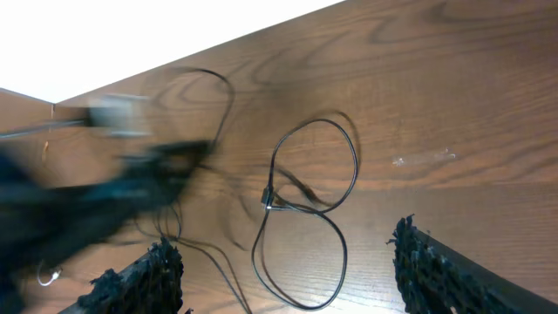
Query: depth check: the spot at 150,134 vs the spot at 276,173, which is farther
Reply in plain English.
Result: Seen from the camera, of the spot at 150,134 and the spot at 276,173 the further one is the spot at 150,134.
Query: depth check: the spot at 423,61 vs the spot at 262,87, which is farther
Reply in plain English.
Result: Seen from the camera, of the spot at 423,61 and the spot at 262,87 the further one is the spot at 262,87.
Query: depth check: the spot at 360,126 vs the spot at 187,238, which is farther
Reply in plain English.
Result: Seen from the camera, of the spot at 360,126 and the spot at 187,238 the further one is the spot at 187,238.
Query: How far off is the spot at 291,132 from whoever took this picture? No need to be exact. Reply in plain English.
Result: Seen from the camera, the spot at 291,132 lies at a depth of 523 mm.
